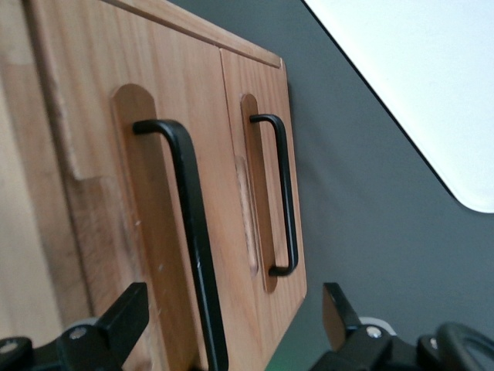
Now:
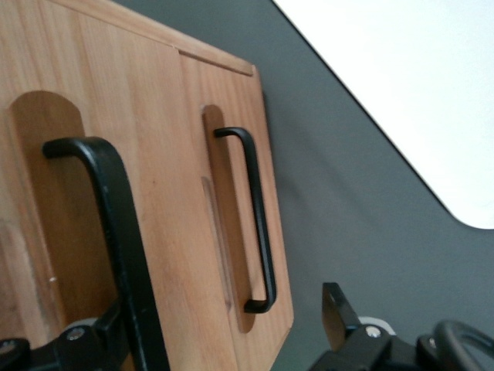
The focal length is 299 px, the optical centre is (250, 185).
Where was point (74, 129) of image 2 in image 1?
[150, 113]
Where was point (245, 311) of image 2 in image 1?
[269, 274]
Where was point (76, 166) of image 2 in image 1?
[153, 141]
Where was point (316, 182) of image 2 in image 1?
[334, 167]
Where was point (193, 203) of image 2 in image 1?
[230, 178]
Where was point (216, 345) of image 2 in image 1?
[245, 297]
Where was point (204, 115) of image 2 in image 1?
[242, 103]
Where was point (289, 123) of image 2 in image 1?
[311, 112]
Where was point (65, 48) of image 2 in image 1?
[144, 50]
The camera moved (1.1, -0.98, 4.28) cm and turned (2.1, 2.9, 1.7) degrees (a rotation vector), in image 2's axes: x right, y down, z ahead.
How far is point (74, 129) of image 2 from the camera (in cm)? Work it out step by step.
Same point in image 1: (150, 113)
Lens distortion: small
Without the rotation = (150, 113) rotated by (-2.1, -2.9, -1.7) degrees = (132, 127)
Parallax in x = 132 - 74 = 58 px
Pixels from centre = 132 - 250 = -118 px
Depth = (focal length × move right - pixels from centre × move ahead) / parallax = (299 × 1.1 - (-118) × 4.28) / 58 = (328.9 - (-505.04)) / 58 = 833.94 / 58 = 14.4 cm
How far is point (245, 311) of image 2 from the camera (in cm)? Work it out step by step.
Same point in image 1: (269, 274)
Lens distortion: small
Without the rotation = (269, 274) rotated by (-2.1, -2.9, -1.7) degrees = (257, 285)
Parallax in y = 285 - 311 = -26 px
Pixels from centre = 285 - 185 = 100 px
Depth = (focal length × move down - pixels from centre × move ahead) / parallax = (299 × (-0.98) - 100 × 4.28) / (-26) = (-293.02 - 428) / (-26) = -721.02 / (-26) = 27.7 cm
